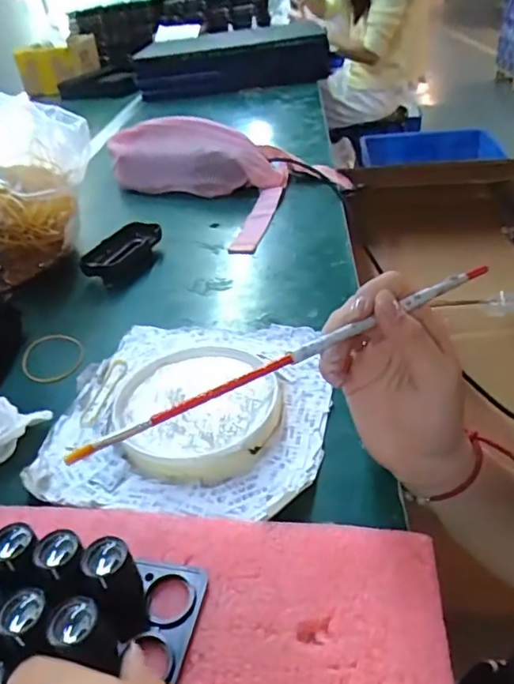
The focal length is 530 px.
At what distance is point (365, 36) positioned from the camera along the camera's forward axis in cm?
178.9

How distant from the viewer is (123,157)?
0.81 metres

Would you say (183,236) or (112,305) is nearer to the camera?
(112,305)

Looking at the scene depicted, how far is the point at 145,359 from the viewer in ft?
1.49

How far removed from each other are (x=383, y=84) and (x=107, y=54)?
0.98 metres

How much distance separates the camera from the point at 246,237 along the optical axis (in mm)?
623

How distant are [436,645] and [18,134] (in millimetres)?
618

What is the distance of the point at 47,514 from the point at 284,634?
0.545 ft

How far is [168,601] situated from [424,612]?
12.8cm

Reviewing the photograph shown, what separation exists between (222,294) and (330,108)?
171.5 cm

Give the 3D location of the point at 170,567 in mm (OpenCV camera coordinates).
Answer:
(-47, 122, 287)

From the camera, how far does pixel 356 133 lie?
209.1 centimetres

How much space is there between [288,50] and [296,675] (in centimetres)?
129.8

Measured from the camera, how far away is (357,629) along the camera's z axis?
9.94 inches

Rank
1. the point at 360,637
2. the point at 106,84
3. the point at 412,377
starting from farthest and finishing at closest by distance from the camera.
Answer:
1. the point at 106,84
2. the point at 412,377
3. the point at 360,637

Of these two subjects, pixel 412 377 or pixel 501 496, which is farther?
pixel 501 496

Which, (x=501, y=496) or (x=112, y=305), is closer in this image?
(x=501, y=496)

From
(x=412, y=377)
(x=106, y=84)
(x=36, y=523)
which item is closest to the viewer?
(x=412, y=377)

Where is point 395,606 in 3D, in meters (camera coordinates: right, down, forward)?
(0.068, 0.129, 0.259)

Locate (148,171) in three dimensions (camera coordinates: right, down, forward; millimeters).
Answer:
(-160, -252, 781)

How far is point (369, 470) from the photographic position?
0.33m

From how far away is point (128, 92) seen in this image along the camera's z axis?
1532 millimetres

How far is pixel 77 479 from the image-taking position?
0.35 meters
